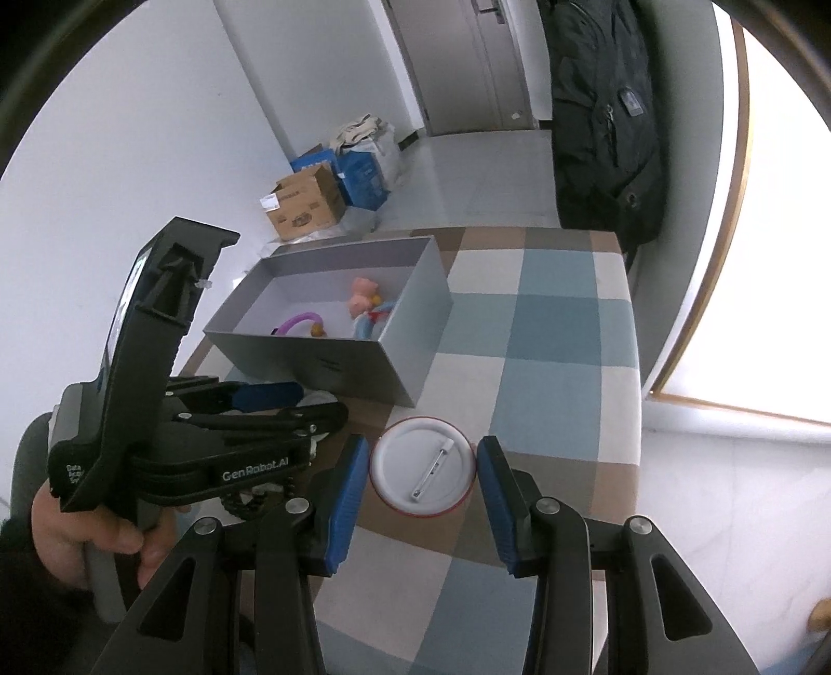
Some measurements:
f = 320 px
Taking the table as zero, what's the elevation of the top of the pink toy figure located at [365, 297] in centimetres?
2.9 cm
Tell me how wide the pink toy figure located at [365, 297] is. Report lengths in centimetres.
2.9 cm
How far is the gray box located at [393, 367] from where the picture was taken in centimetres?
17.0 cm
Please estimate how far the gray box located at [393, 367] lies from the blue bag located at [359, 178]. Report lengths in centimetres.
134.8 cm
